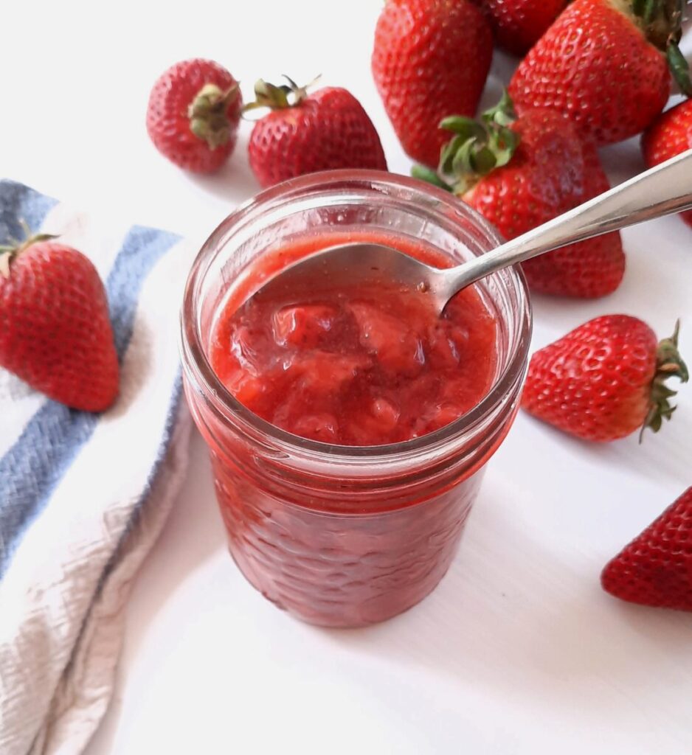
Question: How far off is the jar rim at (316, 447) from whoever took this picture? Give it in cm.
Answer: 23.8 cm.

Question: how far the strawberry stem at (473, 148) from the red fruit sauce at (355, 353)
Give it in cm.
Answer: 9.7 cm.

Question: Estimate depth: the strawberry stem at (473, 148). Give it in cm.
Answer: 34.1 cm.

Question: The strawberry at (533, 190) to the jar rim at (316, 447), how far? Give it in cm.
Answer: 12.7 cm.

Question: Okay, the red fruit sauce at (355, 353) versus the strawberry at (533, 190): which one's closer to the camera?
Answer: The red fruit sauce.

Question: farther from camera: point (294, 624) or point (132, 79)?
Answer: Point (132, 79).

Question: What's the distance to point (437, 201) from the camera position? Give it in cm.
Answer: 27.9 cm.

Question: Range to point (493, 636)? Give it in cm.
Answer: 30.1 cm.

